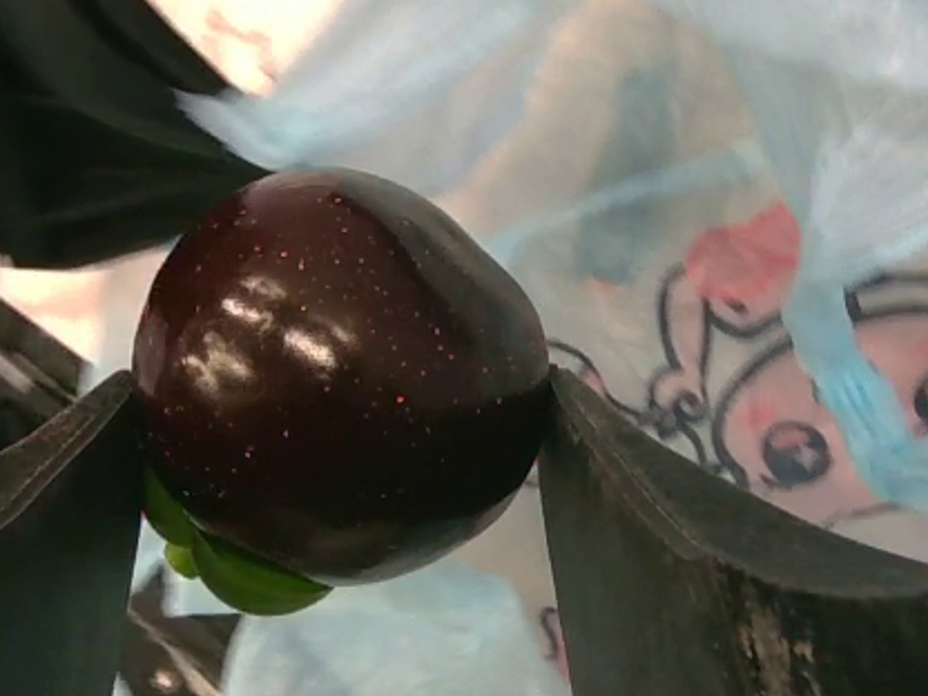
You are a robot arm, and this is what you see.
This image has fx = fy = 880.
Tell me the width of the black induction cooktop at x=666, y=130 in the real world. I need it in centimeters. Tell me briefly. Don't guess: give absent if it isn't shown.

absent

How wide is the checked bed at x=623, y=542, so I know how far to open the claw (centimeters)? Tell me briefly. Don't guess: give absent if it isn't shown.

absent

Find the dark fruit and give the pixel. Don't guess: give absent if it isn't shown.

x=335, y=371

